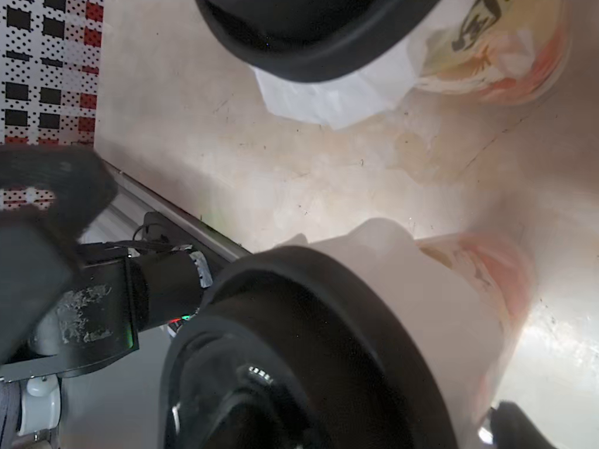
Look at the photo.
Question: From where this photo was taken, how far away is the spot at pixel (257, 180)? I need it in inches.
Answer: 13.1

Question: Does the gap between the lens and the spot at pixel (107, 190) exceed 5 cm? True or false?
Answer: True.

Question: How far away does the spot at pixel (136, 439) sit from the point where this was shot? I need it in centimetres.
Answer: 51.7

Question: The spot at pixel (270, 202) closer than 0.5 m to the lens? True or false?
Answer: True.

